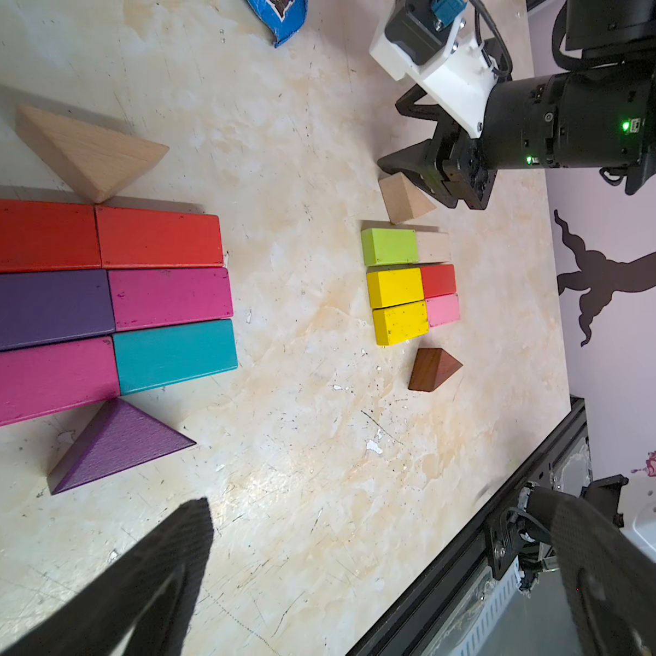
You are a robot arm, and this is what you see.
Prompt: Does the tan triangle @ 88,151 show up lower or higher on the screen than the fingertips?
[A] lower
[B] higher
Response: B

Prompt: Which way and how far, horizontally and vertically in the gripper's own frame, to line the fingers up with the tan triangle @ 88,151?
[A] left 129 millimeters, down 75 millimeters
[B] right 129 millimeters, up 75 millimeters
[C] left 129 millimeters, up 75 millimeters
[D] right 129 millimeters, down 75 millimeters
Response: C

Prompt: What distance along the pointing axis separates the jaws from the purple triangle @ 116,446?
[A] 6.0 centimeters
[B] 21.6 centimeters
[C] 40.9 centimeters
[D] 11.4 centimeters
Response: A

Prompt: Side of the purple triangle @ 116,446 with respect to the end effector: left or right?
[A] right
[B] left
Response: B

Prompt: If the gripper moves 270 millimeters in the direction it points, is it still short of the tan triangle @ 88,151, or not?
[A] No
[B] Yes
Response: A

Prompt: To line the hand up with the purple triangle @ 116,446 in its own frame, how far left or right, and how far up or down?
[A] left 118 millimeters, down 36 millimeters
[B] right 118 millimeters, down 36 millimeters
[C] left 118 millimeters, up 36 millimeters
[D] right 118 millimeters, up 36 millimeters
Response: A

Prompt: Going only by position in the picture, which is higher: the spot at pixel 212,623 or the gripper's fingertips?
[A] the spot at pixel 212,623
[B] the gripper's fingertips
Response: B

